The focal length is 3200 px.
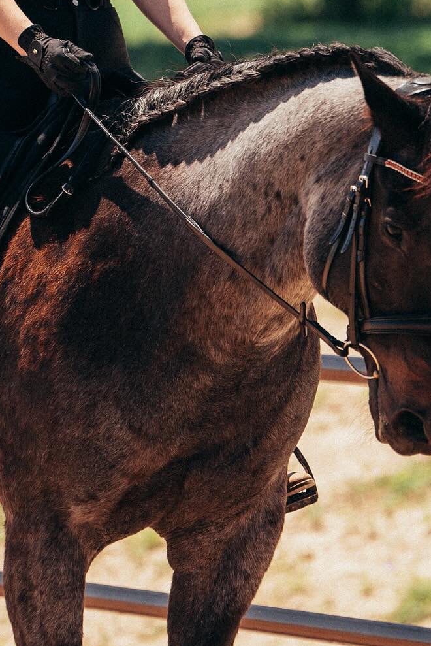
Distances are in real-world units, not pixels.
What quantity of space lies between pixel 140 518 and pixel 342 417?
10.8 metres

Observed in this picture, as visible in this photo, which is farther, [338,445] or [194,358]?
[338,445]

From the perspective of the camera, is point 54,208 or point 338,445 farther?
point 338,445

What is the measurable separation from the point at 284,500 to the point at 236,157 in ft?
3.67

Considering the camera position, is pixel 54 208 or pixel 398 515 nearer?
pixel 54 208

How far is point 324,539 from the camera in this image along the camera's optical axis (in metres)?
14.9

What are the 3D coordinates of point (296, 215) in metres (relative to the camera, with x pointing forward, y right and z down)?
(5.79, 0.15, -0.19)

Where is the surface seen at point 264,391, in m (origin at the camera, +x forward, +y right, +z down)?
(6.22, 0.10, 0.13)

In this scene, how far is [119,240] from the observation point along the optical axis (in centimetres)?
620

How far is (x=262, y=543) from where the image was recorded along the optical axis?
22.2 feet

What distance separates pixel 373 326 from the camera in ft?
17.7

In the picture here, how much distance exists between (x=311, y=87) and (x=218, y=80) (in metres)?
0.33

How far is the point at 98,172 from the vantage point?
6381 millimetres

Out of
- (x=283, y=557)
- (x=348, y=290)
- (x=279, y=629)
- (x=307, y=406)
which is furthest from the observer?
(x=283, y=557)

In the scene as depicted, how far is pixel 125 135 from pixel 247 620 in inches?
88.4

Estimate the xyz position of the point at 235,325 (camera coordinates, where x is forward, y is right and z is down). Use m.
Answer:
(5.99, 0.04, 0.00)

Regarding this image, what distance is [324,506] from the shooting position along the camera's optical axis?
15.6m

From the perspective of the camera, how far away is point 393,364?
542cm

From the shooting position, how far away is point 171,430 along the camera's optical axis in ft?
20.1

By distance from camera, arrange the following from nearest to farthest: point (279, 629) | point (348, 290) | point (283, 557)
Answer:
point (348, 290) → point (279, 629) → point (283, 557)

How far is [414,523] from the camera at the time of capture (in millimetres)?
14986

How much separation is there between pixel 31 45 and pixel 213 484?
94cm

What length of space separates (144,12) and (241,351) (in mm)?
1395
